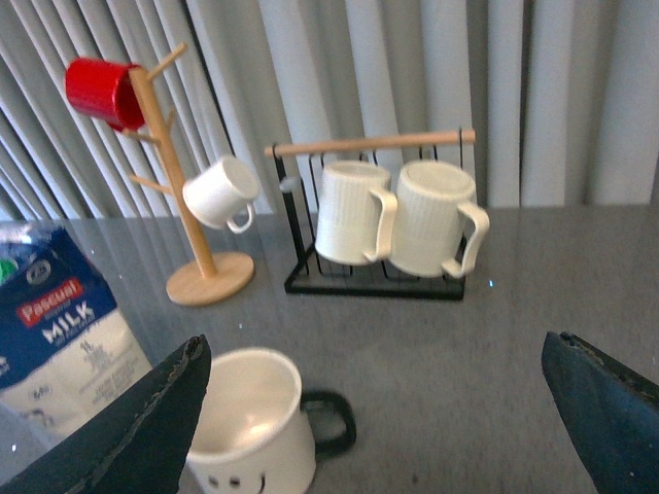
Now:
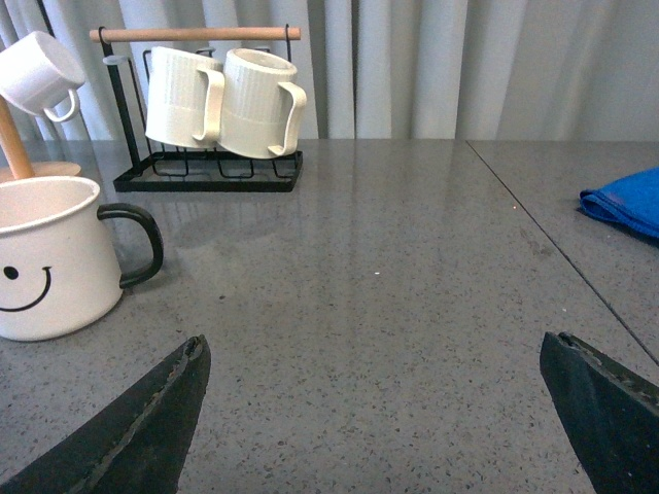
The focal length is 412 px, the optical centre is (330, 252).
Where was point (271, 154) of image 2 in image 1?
[445, 273]
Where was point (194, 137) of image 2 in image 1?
[364, 255]
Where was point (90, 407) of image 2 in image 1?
out of view
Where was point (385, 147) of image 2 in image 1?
[561, 222]
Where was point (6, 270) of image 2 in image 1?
[231, 480]
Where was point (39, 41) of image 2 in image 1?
[225, 168]
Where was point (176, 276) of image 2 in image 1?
[362, 437]
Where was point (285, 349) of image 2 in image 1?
out of view
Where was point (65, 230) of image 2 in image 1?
[278, 440]
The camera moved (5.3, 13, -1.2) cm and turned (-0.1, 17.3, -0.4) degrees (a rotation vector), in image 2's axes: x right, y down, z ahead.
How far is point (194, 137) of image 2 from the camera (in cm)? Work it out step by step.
Same point in image 1: (364, 255)
Lens distortion: small
Corrected for the turn = (364, 255) rotated by (0.1, -17.3, 0.4) degrees = (238, 254)
Disparity in y = 254 - 137 = 117 px
Pixels from centre = 254 - 252 = 2 px
Depth = (focal length * move down - pixels from centre * move ahead) / disparity = (412 * 13 - 2 * (-1.2)) / 117 = (5356 - (-2.4)) / 117 = 5358.4 / 117 = 45.8 cm
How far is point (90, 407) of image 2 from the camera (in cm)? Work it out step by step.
Same point in image 1: out of view, so can't triangulate
Estimated depth: about 22.7 cm
